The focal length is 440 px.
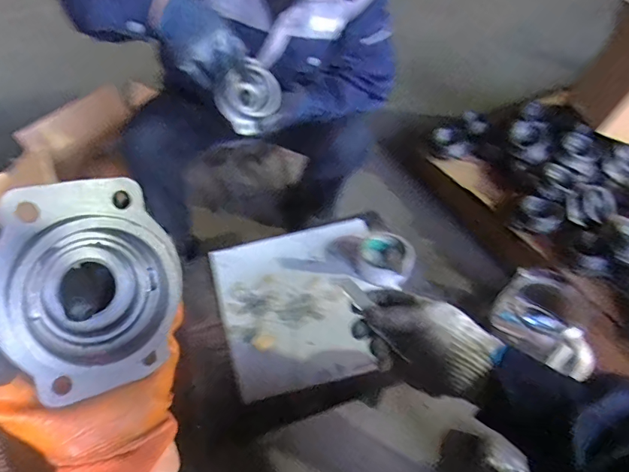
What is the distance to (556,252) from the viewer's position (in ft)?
3.466

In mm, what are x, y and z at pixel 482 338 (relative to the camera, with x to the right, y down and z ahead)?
(148, 91, 404)

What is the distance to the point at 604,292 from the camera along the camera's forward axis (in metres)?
1.001

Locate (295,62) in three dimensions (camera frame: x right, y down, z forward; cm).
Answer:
(-3.8, -33.8, 86.4)

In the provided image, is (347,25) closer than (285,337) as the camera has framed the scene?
No

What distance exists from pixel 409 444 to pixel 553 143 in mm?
891

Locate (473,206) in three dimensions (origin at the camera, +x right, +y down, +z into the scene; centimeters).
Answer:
(44.5, -8.4, 128.9)

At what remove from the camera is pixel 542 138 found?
4.152ft

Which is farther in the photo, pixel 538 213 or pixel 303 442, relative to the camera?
pixel 538 213

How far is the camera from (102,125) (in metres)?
1.404

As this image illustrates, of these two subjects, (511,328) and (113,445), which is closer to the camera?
(113,445)

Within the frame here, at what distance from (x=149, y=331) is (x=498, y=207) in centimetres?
115.2

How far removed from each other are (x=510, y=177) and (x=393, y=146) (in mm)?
339

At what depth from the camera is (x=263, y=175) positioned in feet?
4.614

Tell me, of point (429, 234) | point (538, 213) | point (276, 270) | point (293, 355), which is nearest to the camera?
point (293, 355)

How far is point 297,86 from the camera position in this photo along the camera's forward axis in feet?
2.833

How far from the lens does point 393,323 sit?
0.430 metres

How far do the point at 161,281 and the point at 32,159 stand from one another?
0.915 m

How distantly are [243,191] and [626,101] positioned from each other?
107.6 cm

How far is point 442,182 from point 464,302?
374mm

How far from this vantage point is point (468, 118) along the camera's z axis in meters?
1.374

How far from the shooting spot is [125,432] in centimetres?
25.5

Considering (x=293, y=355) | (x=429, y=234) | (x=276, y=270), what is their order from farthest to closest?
(x=429, y=234)
(x=276, y=270)
(x=293, y=355)
